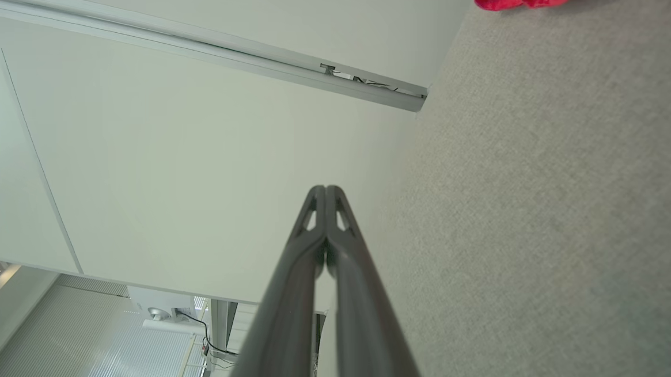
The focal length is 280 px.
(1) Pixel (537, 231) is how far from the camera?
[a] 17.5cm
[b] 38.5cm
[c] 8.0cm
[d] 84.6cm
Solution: [a] 17.5cm
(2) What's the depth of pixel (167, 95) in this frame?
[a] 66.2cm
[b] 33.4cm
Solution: [a] 66.2cm
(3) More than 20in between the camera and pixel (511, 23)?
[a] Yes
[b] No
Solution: [b] No
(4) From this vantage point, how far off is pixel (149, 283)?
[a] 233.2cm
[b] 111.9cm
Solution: [b] 111.9cm
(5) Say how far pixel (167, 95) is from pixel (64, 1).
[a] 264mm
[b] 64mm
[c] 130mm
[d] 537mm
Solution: [a] 264mm
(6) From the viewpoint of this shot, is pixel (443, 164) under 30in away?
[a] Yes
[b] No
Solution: [a] Yes
